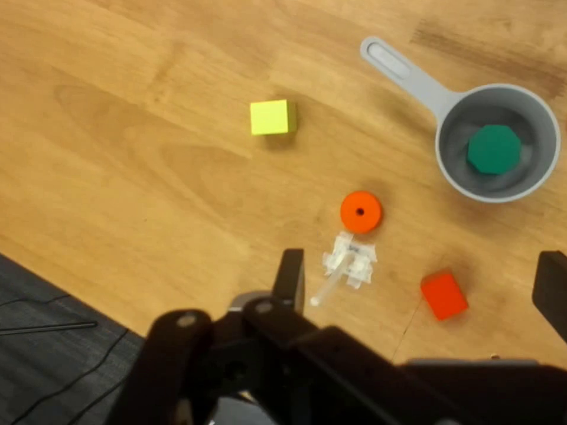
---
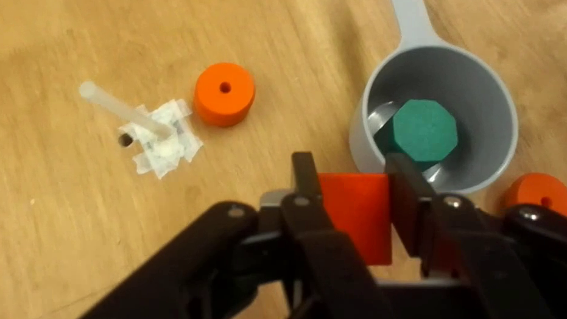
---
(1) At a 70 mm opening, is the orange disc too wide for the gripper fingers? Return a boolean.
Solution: false
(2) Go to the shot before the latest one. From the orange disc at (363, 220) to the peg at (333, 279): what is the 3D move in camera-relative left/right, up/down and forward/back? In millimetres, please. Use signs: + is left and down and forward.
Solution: [+26, +47, -32]
